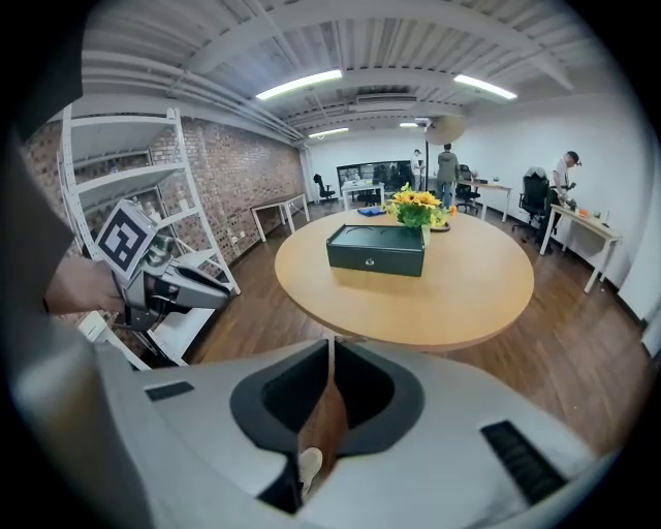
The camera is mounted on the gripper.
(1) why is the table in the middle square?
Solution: it's actually round
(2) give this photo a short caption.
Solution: a wide-angle view of a workspace with a wooden table, white shelves and a few people in the background.
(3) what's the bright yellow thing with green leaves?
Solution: a bunch of flowers
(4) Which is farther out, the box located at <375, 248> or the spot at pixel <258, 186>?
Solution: the spot at pixel <258, 186>
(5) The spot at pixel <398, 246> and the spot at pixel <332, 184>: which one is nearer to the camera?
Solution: the spot at pixel <398, 246>
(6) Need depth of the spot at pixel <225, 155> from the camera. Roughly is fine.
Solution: approximately 205 centimetres
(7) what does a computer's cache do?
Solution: it keeps frequently used data close at hand so it can be accessed faster.
